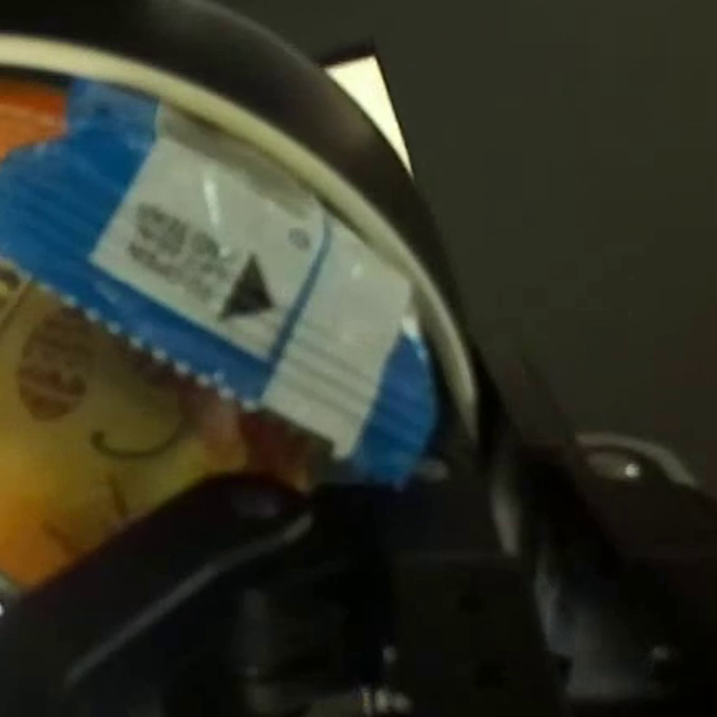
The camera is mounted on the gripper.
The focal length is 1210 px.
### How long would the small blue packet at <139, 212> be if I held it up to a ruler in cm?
Approx. 5.4 centimetres.

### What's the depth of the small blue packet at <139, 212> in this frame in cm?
Approx. 13.0 centimetres.

